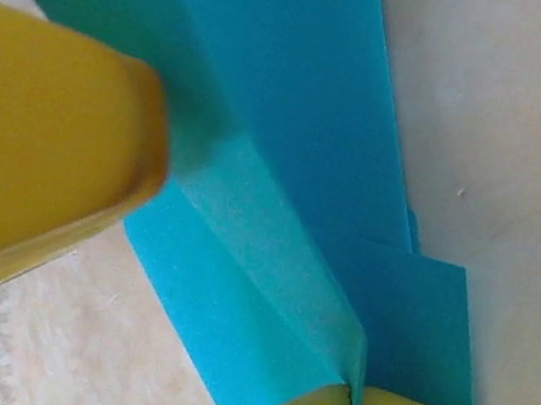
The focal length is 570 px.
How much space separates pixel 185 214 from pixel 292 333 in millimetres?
40

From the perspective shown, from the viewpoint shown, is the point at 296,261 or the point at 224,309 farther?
the point at 224,309

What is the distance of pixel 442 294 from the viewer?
8.1cm

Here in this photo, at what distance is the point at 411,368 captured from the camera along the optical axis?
0.084 metres

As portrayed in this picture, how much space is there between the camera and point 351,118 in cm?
9.0

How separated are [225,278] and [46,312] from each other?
133 mm

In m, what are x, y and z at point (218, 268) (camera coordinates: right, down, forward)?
(-0.011, 0.015, 0.127)

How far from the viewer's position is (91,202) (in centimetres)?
5.4

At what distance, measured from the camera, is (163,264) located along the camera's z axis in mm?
144

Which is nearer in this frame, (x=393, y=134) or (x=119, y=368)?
(x=393, y=134)

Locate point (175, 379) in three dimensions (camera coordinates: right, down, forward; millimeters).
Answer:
(-24, 46, 152)

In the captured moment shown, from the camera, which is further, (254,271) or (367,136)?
(254,271)

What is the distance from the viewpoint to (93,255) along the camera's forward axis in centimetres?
19.0

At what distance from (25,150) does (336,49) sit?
54 millimetres

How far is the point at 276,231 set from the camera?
0.322 ft

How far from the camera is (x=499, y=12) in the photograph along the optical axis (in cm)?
7.2

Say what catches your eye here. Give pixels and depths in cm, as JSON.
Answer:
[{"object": "paper", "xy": [303, 54], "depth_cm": 9.1}]
